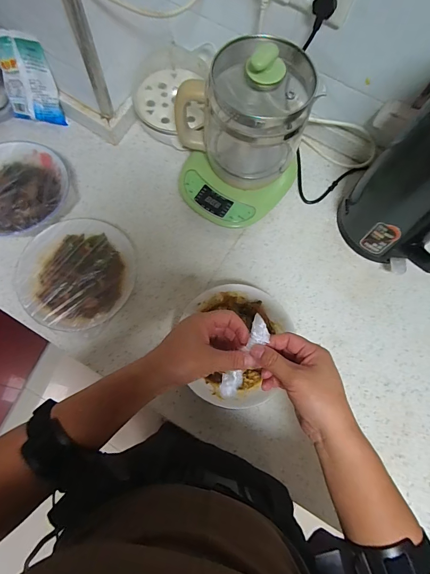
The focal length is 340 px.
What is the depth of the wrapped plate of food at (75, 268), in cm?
54.3
